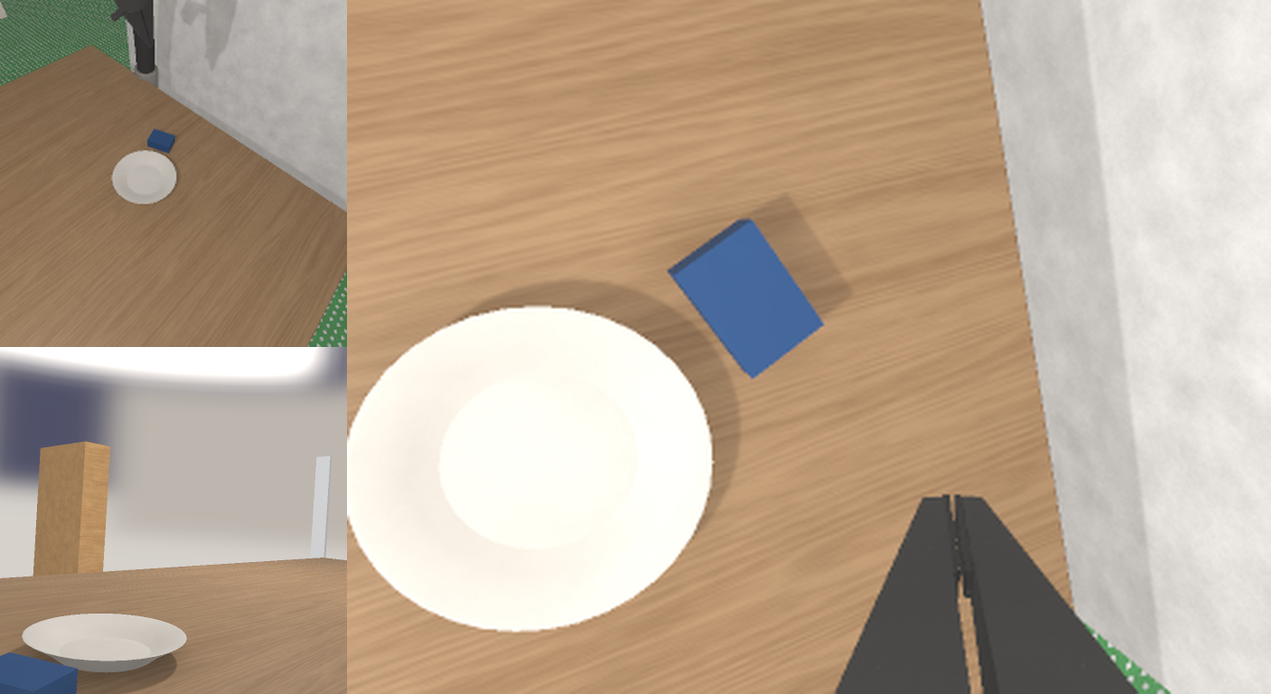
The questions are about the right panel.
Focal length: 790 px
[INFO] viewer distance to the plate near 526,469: 434 millimetres
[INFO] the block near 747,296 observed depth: 425 millimetres
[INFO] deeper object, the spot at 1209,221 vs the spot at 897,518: the spot at 1209,221
